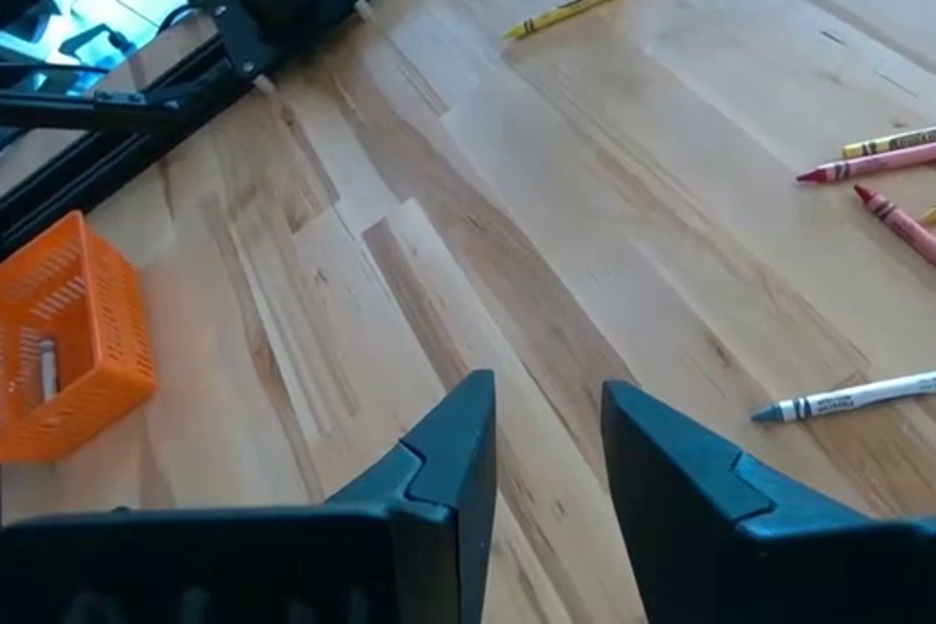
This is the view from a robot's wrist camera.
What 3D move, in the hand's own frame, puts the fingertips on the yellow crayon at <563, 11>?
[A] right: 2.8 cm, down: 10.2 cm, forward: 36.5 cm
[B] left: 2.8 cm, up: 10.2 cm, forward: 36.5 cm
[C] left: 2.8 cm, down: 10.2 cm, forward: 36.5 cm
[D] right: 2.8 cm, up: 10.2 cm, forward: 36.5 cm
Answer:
D
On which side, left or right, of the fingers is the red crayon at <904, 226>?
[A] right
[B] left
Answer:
A
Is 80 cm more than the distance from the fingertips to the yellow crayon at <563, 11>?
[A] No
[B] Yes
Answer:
B
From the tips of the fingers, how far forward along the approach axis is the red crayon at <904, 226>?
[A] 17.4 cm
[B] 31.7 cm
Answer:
A
